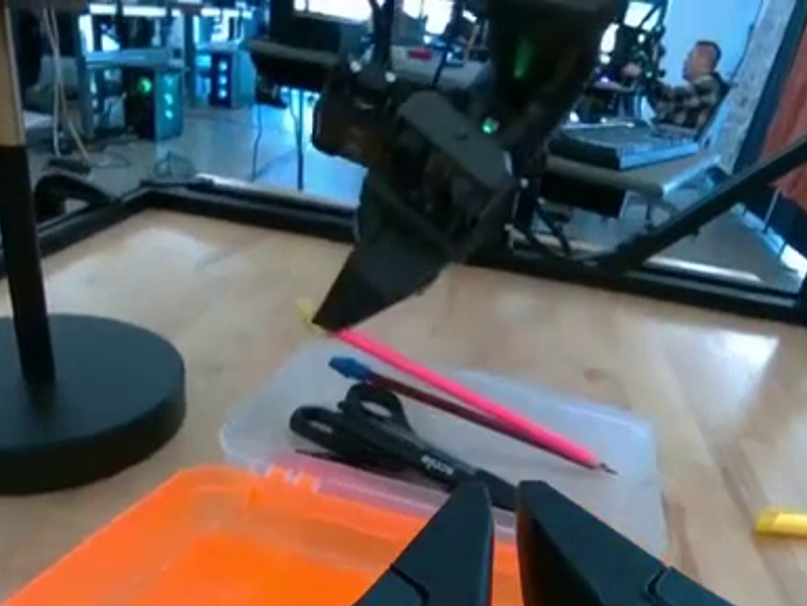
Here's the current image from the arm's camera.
Query: How far is the pink-red pencil near x=472, y=403 from the end of the gripper fingers? Roughly is fine.
Result: roughly 30 centimetres
